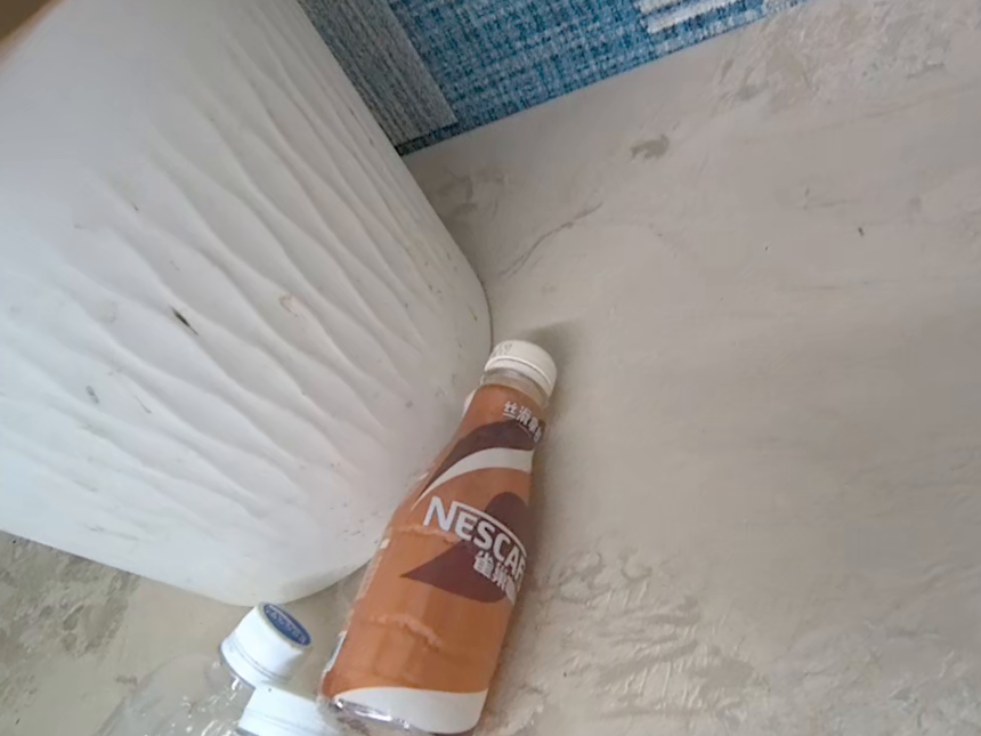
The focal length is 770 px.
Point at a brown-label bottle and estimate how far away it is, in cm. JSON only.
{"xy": [410, 673], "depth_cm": 25.7}
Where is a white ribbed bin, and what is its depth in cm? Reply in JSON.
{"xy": [113, 316], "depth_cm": 23.0}
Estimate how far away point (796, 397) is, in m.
0.31
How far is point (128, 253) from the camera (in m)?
0.23
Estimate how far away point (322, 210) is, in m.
0.28
